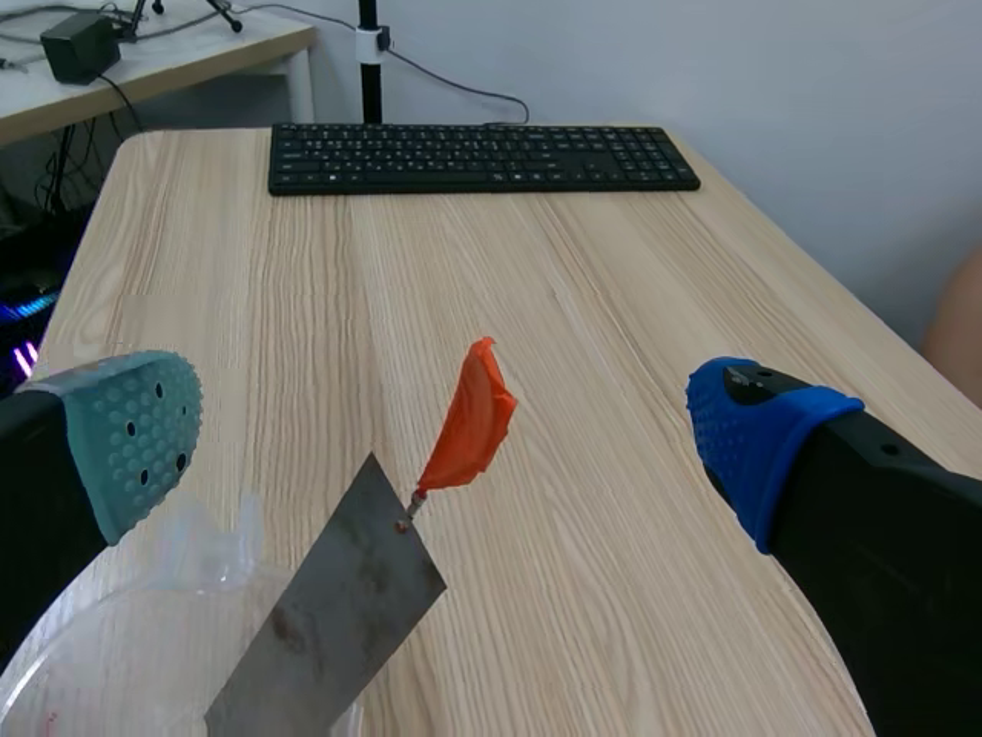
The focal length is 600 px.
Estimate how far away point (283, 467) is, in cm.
32.1
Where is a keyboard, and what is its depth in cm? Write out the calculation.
Location: (484, 158)
Edge pixels: (268, 160), (681, 155)
Apparent span = √((681 − 268)² + (160 − 155)²) = 413 px
Physical span ≈ 40.8 cm
Depth = focal length × physical span ÷ apparent span = 600 × 40.8 ÷ 413 = 59.3 cm
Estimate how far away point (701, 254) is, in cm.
51.6
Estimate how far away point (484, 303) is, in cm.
43.9
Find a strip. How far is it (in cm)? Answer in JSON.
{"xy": [330, 614], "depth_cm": 17.4}
